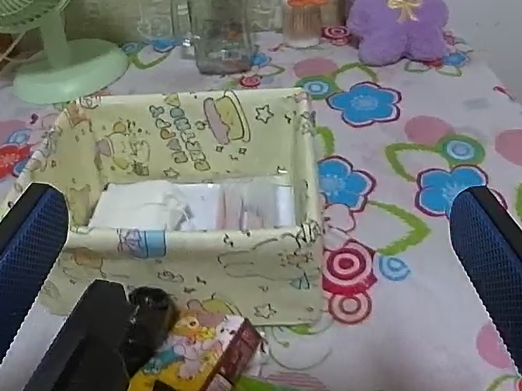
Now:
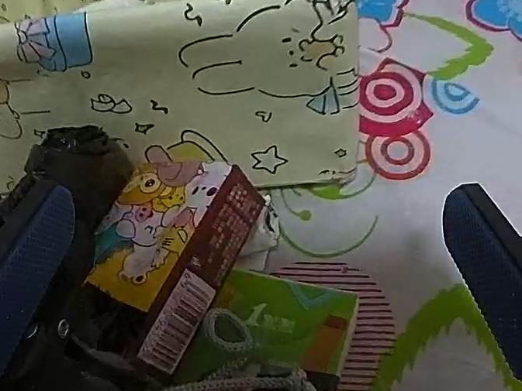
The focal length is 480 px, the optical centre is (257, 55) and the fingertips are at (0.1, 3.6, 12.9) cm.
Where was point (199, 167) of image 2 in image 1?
[224, 317]
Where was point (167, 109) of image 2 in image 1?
[205, 281]
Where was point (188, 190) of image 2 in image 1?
[218, 330]
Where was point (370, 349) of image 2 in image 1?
out of view
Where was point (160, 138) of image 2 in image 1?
[198, 296]
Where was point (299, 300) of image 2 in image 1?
out of view
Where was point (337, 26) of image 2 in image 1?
[309, 248]
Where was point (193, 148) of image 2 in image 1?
[219, 303]
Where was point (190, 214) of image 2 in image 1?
[219, 344]
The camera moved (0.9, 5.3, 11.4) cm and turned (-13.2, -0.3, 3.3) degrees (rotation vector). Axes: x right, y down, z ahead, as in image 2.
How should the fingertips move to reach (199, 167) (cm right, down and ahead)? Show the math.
Match in image 1: (224, 317)
Lens distortion: noticeable, but triangulation still works here
With the camera's turn undone = (224, 317) rotated by (13.2, 0.3, -3.3) degrees = (240, 189)
Parallax in x = 240 − 199 = 41 px
Pixels from centre = 240 − 257 = -17 px
Depth = (focal length × move right − pixels from centre × move ahead) ÷ parallax = (480 × 0.9 − (-17) × 11.4) ÷ 41 = (432 − (-193.8)) ÷ 41 = 625.8 ÷ 41 = 15.3 cm
Right of the camera = (x − centre x) × depth ÷ focal length = (199 − 257) × 15.3 ÷ 480 = -1.8 cm
Down from the camera = (y − centre y) × depth ÷ focal length = (167 − 55) × 15.3 ÷ 480 = 3.6 cm
From the fingertips = (right, down, depth) − fingertips = (-1.8, 3.6, 15.3) − (0.1, 3.6, 12.9) = (-1.9, 0.0, 2.4) cm
If I closed now, would that point be between the fingertips? no
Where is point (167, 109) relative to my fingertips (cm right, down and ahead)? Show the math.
Match in image 1: (205, 281)
Lens distortion: noticeable, but triangulation still works here
With the camera's turn undone = (205, 281) rotated by (13.2, 0.3, -3.3) degrees = (220, 159)
Parallax in x = 220 − 167 = 53 px
Pixels from centre = 220 − 257 = -37 px
Depth = (focal length × move right − pixels from centre × move ahead) ÷ parallax = (480 × 0.9 − (-37) × 11.4) ÷ 53 = (432 − (-421.8)) ÷ 53 = 853.8 ÷ 53 = 16.1 cm
Right of the camera = (x − centre x) × depth ÷ focal length = (167 − 257) × 16.1 ÷ 480 = -3.0 cm
Down from the camera = (y − centre y) × depth ÷ focal length = (109 − 55) × 16.1 ÷ 480 = 1.8 cm
From the fingertips = (right, down, depth) − fingertips = (-3.0, 1.8, 16.1) − (0.1, 3.6, 12.9) = (-3.1, -1.8, 3.2) cm
If I closed now, would that point be between the fingertips? no
